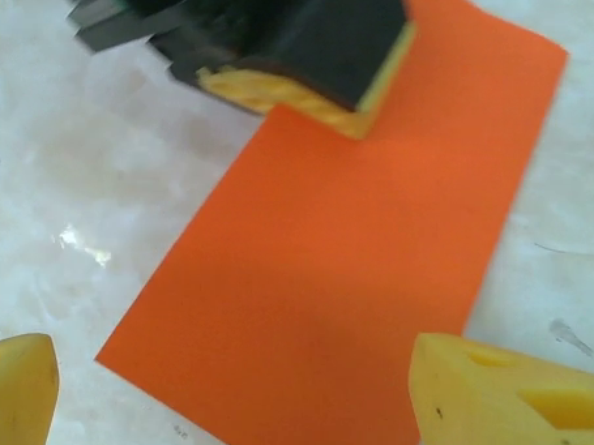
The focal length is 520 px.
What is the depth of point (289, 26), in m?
0.116
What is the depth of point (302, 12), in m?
0.117
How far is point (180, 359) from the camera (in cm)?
17.4
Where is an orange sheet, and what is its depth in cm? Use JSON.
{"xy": [333, 247], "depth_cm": 18.7}
